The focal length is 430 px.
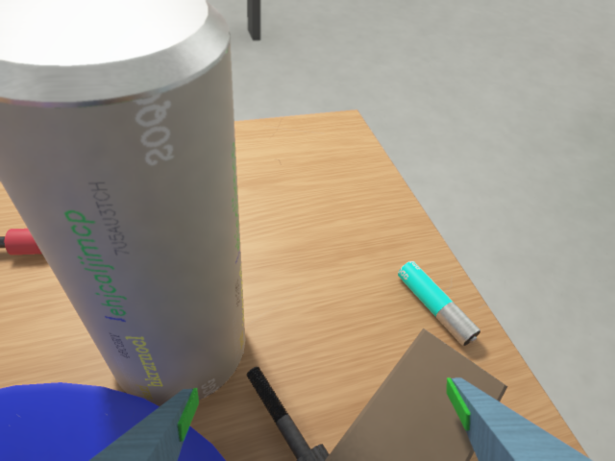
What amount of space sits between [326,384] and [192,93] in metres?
0.13

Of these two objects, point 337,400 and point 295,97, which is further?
point 295,97

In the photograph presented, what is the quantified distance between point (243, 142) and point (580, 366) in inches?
40.90

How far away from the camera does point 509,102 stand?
178.7 cm

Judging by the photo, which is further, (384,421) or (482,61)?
(482,61)

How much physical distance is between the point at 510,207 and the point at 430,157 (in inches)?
12.24

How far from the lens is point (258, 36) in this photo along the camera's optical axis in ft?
6.46

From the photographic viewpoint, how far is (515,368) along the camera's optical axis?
18.5cm

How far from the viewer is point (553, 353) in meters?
1.00

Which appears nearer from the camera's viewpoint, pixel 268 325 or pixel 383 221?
pixel 268 325

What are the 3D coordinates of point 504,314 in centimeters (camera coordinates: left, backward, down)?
(-48.6, -106.4, 20.8)

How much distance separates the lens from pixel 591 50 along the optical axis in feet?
7.30

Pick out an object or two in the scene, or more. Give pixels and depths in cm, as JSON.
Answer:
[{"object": "battery", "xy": [439, 303], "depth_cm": 19.3}, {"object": "can", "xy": [131, 179], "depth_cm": 8.0}, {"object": "plug", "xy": [19, 242], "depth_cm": 19.6}, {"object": "block", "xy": [416, 409], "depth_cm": 12.5}, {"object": "bolt", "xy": [284, 420], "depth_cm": 15.3}]

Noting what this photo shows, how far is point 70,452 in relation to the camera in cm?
13.9

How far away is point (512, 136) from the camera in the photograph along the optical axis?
1.61 m

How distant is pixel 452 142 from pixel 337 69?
624 millimetres

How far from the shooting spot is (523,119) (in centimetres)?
170.2

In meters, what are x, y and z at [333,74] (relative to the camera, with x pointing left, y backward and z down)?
(-0.112, -1.827, -0.663)
